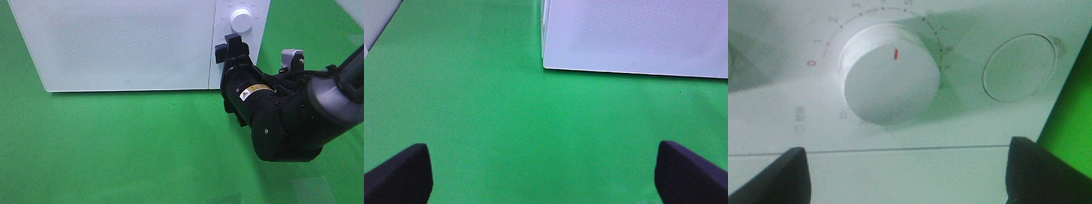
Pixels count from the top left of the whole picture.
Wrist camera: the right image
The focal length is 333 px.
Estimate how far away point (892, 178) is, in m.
0.169
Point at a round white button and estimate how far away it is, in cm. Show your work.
Location: (1019, 67)
Endpoints: (992, 97), (1046, 37)
Size in the image = √((1046 − 992)² + (97 − 37)²) = 81 px
Real size ≈ 3.4 cm
Depth = focal length × real size ÷ size in the image = 333 × 3.4 ÷ 81 = 14.0 cm
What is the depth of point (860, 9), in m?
0.120
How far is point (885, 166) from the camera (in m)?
0.164
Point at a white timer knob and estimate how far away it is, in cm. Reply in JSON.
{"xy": [890, 73], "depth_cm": 11.9}
